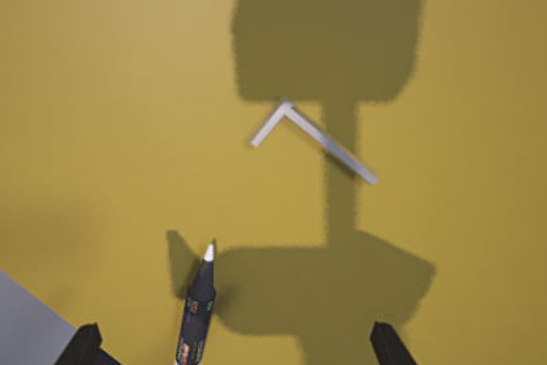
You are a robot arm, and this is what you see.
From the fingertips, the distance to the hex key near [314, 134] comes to 9.8 cm.
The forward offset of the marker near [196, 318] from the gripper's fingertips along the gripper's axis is 6.4 cm.
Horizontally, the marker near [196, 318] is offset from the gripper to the left.
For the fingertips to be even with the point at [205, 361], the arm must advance 8.1 cm.
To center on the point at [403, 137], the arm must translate right.
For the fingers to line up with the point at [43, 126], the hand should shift 9.4 cm to the left.
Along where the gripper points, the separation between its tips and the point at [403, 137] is 8.7 cm.
